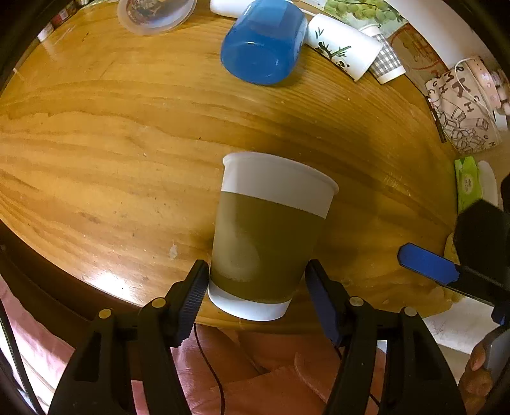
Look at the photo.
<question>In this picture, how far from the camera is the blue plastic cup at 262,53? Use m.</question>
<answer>0.114m.</answer>
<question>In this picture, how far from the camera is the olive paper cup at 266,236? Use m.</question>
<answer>0.087m.</answer>
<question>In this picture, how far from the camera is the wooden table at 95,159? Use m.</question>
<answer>0.119m.</answer>
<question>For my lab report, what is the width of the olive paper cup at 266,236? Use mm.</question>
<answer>52mm.</answer>
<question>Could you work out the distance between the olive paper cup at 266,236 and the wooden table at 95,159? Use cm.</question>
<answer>15.4cm.</answer>
